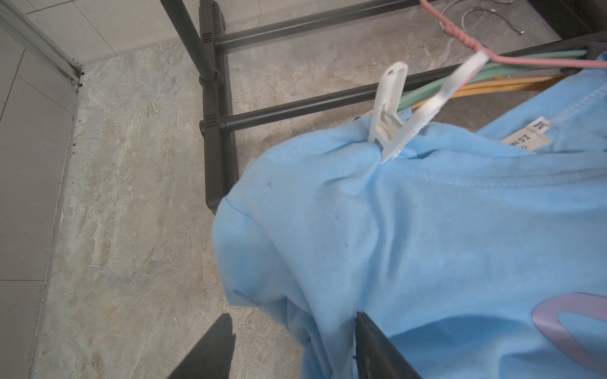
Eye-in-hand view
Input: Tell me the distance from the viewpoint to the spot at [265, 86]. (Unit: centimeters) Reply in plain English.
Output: The camera is separated from the spot at [265, 86] by 33.7 centimeters.
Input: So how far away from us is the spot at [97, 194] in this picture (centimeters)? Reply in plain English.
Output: Along the camera's viewing axis, the spot at [97, 194] is 29.9 centimeters out.
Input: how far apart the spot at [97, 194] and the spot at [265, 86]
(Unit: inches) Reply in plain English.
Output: Straight-line distance, the spot at [97, 194] to the spot at [265, 86]: 11.2 inches.
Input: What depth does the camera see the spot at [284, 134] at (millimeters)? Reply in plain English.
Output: The spot at [284, 134] is at a depth of 305 millimeters.
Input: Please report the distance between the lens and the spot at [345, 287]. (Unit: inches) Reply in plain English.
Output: The distance from the camera to the spot at [345, 287] is 3.6 inches.
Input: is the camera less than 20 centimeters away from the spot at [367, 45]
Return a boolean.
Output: False
